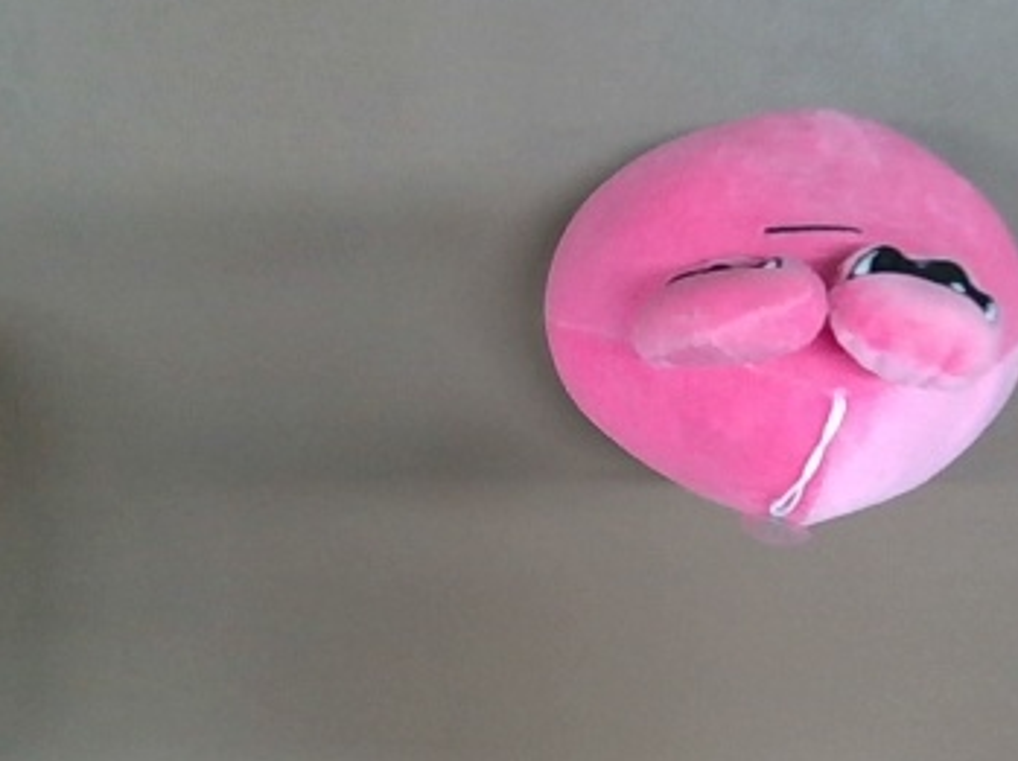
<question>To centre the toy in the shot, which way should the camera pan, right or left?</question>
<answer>Right.</answer>
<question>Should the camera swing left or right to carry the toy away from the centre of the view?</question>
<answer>Left.</answer>
